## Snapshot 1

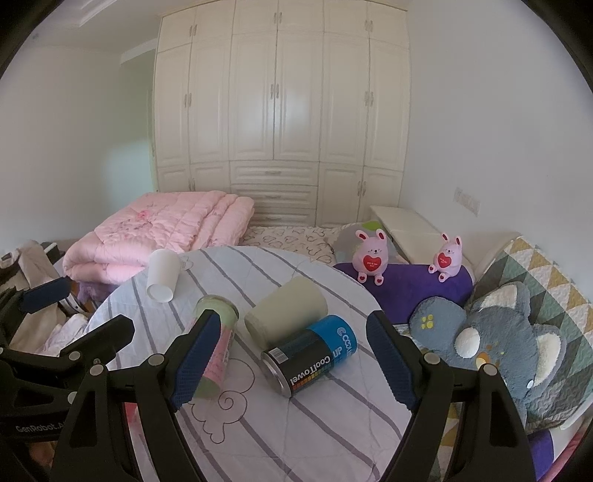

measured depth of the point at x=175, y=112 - 1.6 meters
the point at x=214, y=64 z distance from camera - 1.4 meters
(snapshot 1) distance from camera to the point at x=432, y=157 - 1.3 meters
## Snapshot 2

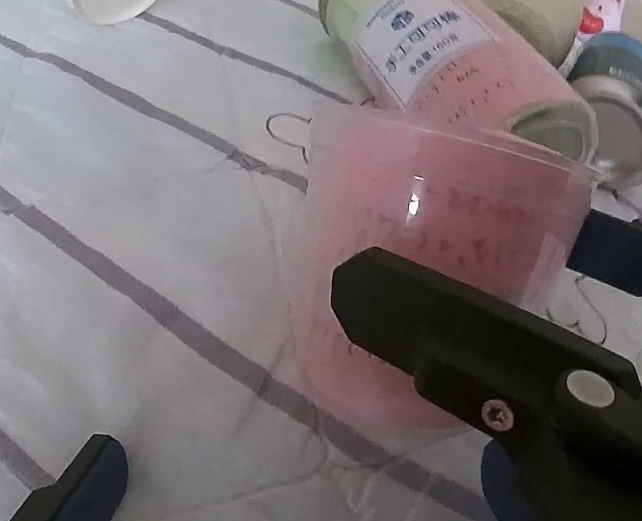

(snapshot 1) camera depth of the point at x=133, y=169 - 2.4 meters
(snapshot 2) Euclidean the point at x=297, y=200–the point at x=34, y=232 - 0.1 meters
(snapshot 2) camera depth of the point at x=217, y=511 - 0.1 meters
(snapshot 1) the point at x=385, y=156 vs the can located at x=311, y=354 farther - The point at x=385, y=156
